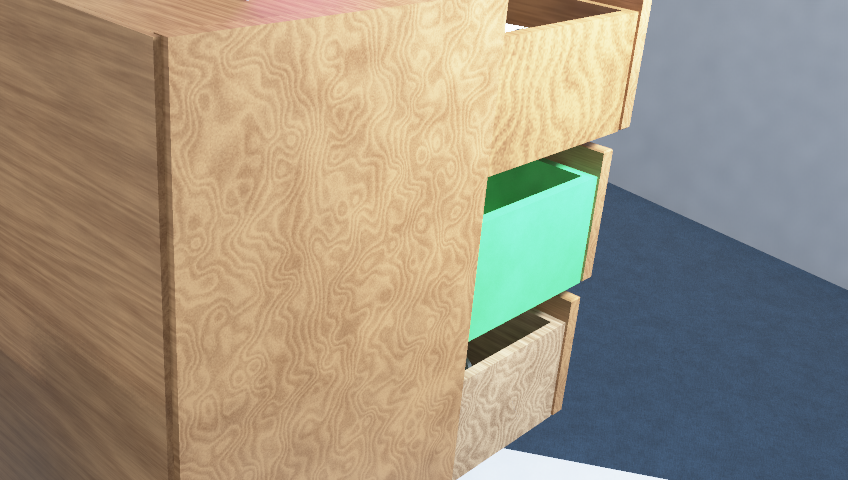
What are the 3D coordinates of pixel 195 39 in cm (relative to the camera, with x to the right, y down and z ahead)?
(-8.8, -7.7, 37.5)

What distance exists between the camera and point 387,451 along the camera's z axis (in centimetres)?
57.7

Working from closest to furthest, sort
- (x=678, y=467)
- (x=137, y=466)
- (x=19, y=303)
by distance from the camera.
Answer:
1. (x=137, y=466)
2. (x=19, y=303)
3. (x=678, y=467)

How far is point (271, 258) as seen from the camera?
44.7cm

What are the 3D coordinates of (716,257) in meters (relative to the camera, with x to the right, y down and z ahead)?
(1.005, 0.060, 3.332)

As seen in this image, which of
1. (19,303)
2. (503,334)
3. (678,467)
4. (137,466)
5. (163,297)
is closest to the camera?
(163,297)

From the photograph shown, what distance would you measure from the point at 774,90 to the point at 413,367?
117.54 inches

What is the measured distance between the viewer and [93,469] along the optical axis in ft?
1.66

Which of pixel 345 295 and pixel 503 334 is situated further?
pixel 503 334

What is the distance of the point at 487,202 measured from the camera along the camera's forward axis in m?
0.76

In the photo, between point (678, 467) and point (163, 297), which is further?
point (678, 467)

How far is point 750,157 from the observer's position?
3373mm

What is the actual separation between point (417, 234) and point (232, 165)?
0.14 meters

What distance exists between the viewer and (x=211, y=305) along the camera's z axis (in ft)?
1.41

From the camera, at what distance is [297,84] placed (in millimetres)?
423

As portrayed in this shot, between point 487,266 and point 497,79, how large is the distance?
5.42 inches

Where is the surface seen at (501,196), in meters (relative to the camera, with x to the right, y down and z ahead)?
(0.060, -0.034, 0.747)

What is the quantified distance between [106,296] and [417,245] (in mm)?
167

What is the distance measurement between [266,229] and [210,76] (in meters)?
0.08

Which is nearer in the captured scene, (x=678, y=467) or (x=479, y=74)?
(x=479, y=74)

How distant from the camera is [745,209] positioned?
11.258 ft

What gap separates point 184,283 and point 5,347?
0.619 ft

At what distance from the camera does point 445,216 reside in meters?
0.54
